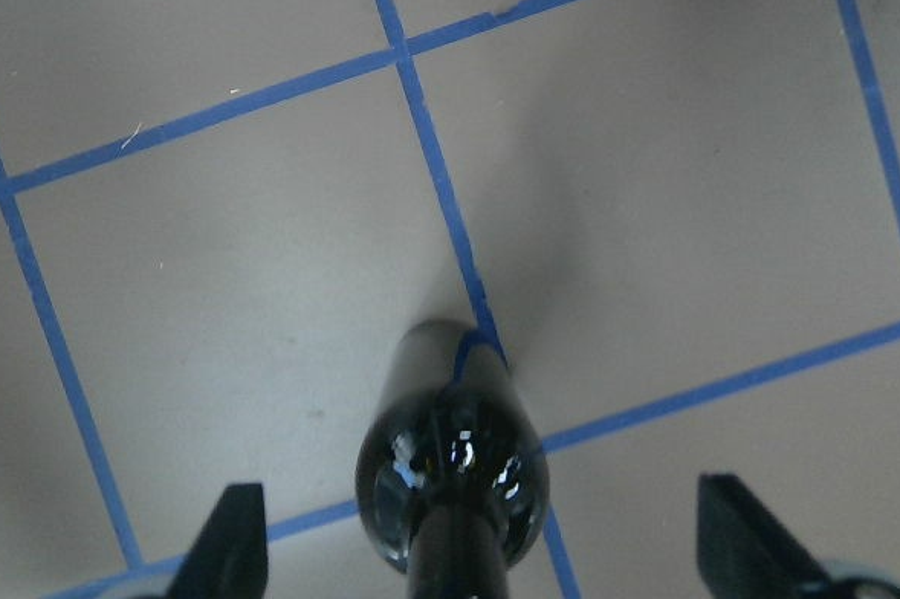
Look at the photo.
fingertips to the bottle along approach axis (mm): 79
